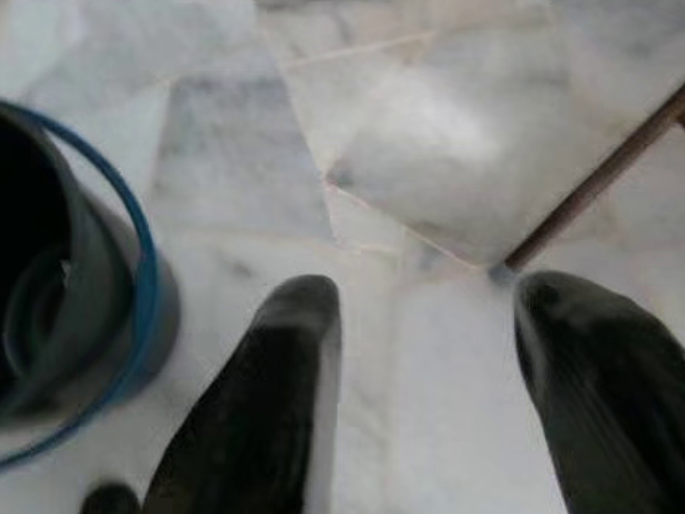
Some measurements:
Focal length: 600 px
Estimate how far from the lens the spot at (529, 377) is. [centimetres]
=> approx. 9.3 centimeters
Distance of the spot at (345, 489) relative to the surface leg located at (656, 115) (centimetres)?
=> approx. 52.0 centimeters
From this vantage point, how far off is the spot at (472, 168) (centimetres)?
=> approx. 74.0 centimeters
The spot at (236, 365) and the surface leg located at (656, 115): which is further from the camera?
=> the surface leg located at (656, 115)
distance camera the spot at (463, 295)
[centimetres]
=> approx. 70.7 centimeters
